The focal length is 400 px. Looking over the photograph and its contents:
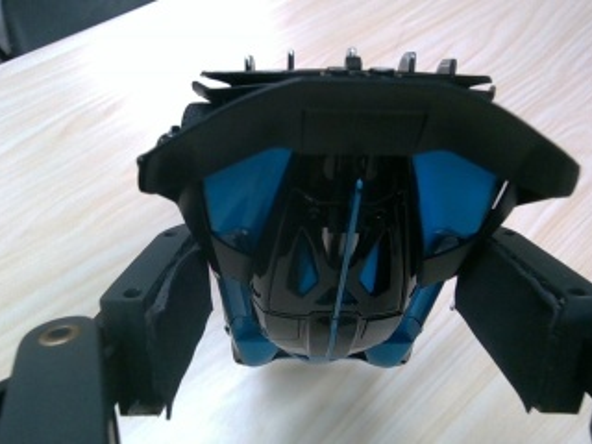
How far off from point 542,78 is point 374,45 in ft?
0.444

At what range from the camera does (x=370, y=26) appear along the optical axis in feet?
1.155

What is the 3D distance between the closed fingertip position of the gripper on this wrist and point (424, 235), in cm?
3.5

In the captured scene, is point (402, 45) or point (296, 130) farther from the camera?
point (402, 45)

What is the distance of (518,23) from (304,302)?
378mm

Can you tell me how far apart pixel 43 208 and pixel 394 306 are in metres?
0.246

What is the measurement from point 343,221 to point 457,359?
161 mm

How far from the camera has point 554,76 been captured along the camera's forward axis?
1.030 ft

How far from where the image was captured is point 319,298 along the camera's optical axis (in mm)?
93

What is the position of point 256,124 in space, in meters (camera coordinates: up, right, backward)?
(0.015, -0.006, -0.063)

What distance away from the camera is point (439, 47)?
336mm

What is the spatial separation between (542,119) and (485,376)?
0.196m

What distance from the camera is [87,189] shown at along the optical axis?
26.3 cm

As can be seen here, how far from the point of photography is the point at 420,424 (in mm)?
189

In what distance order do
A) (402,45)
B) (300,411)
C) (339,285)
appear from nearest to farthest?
(339,285)
(300,411)
(402,45)

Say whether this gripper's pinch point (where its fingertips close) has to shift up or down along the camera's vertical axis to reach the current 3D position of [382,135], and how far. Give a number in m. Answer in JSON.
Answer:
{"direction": "up", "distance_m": 0.021}

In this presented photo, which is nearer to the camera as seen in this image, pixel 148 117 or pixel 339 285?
pixel 339 285

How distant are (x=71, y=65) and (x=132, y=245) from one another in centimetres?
18.8

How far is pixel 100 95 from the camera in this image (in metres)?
0.310

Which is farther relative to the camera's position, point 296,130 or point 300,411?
point 300,411

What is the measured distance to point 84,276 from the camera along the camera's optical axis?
9.11 inches

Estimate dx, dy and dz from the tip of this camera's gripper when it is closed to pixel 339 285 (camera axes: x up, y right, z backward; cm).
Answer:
(-0.7, 0.0, 2.3)

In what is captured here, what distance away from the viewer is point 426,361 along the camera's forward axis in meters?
0.204

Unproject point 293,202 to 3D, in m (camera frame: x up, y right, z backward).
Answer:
(0.004, -0.001, -0.078)

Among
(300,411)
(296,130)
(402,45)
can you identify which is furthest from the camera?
(402,45)

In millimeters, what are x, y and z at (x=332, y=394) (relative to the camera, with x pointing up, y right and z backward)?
(-85, 18, -197)

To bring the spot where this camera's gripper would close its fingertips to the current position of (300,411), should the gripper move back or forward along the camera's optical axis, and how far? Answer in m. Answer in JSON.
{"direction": "forward", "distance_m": 0.080}
